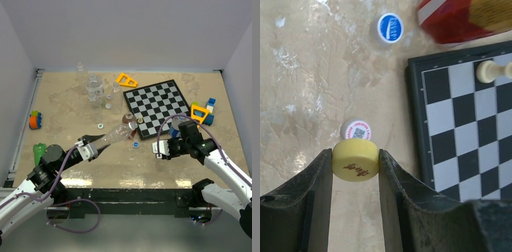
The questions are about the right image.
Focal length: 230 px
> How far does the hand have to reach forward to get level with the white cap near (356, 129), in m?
The white cap near (356, 129) is 0.067 meters ahead.
